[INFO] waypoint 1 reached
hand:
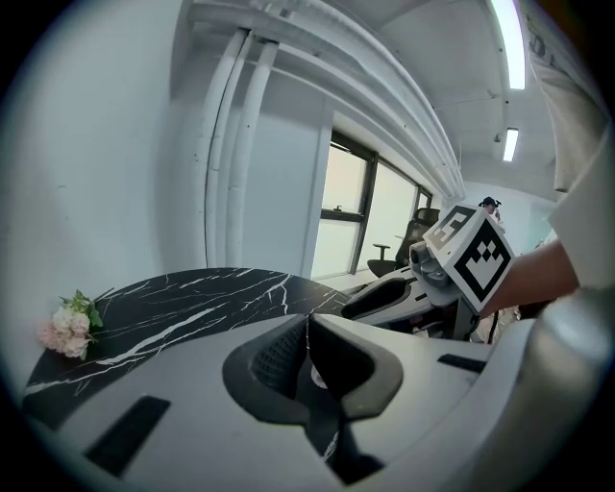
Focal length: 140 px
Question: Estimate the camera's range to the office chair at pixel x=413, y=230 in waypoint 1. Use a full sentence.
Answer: The camera is separated from the office chair at pixel x=413, y=230 in waypoint 1 by 1688 mm.

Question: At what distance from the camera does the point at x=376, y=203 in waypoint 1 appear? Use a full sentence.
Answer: From the lens, the point at x=376, y=203 in waypoint 1 is about 2063 mm away.

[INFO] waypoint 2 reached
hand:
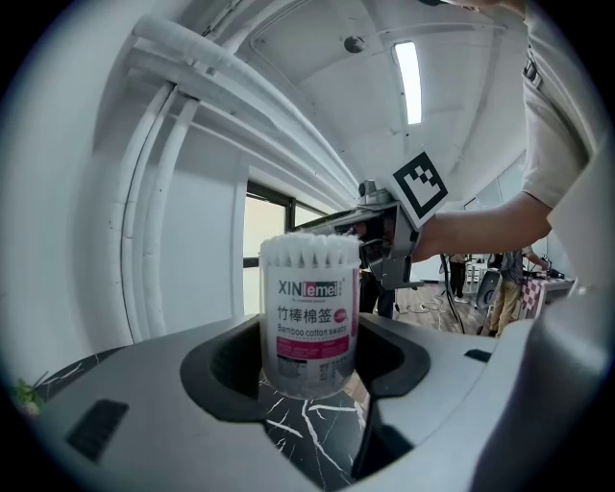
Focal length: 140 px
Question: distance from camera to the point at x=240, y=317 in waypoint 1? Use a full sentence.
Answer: The estimated depth of the point at x=240, y=317 in waypoint 1 from the camera is 296 mm.

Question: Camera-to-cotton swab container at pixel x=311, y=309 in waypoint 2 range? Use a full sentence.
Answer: The depth of the cotton swab container at pixel x=311, y=309 in waypoint 2 is 61 mm.

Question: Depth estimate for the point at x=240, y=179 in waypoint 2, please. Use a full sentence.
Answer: The camera depth at the point at x=240, y=179 in waypoint 2 is 1170 mm.

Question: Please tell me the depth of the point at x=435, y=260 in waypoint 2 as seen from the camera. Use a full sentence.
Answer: From the look of it, the point at x=435, y=260 in waypoint 2 is 3839 mm from the camera.

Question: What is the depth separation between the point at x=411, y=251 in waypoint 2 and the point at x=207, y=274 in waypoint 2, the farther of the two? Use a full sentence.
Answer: The point at x=207, y=274 in waypoint 2 sits deeper in the scene than the point at x=411, y=251 in waypoint 2, by 813 mm.

